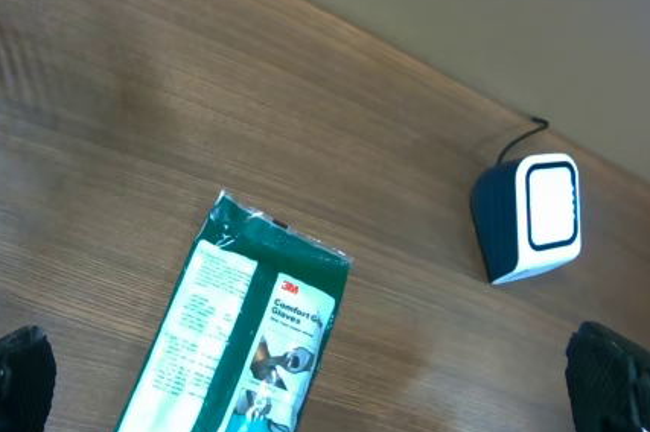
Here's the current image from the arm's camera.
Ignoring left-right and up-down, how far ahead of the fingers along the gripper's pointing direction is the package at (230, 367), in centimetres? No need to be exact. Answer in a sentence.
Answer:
The fingertips would draw even with the package after a forward move of 21 centimetres.
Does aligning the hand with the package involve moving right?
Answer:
no
